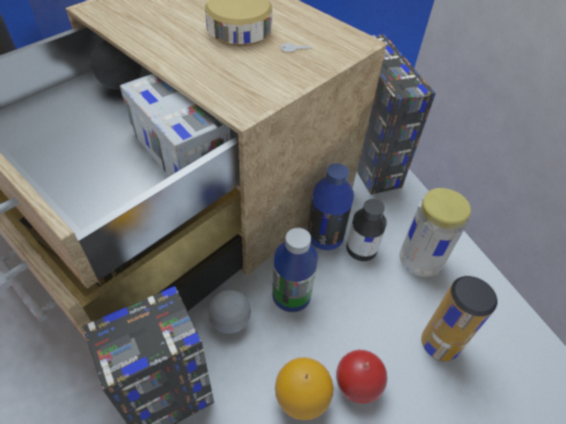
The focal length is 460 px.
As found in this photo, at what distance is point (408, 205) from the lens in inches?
31.09

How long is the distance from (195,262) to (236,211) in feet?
0.269

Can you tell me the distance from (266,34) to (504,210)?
0.772 m

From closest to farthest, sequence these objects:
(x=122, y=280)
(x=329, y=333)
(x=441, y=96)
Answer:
(x=122, y=280) → (x=329, y=333) → (x=441, y=96)

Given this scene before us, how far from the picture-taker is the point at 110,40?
22.73 inches

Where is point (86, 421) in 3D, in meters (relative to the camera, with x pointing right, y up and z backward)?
(-0.232, -0.247, -0.545)

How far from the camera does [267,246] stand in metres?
0.678

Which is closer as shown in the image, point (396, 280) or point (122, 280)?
point (122, 280)

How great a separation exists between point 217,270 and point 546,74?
2.402 feet

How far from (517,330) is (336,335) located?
25.6 cm

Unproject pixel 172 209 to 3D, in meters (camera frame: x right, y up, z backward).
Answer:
(-0.115, 0.002, -0.481)

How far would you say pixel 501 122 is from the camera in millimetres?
1018

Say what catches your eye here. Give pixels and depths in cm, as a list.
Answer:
- bottle [331, 208]: 64.6 cm
- can [458, 317]: 52.9 cm
- box [171, 124]: 49.9 cm

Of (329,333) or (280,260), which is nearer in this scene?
(280,260)

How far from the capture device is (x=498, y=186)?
1084 mm

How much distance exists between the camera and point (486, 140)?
1.074 metres

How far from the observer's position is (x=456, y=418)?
0.566 meters

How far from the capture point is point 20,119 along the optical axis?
603mm
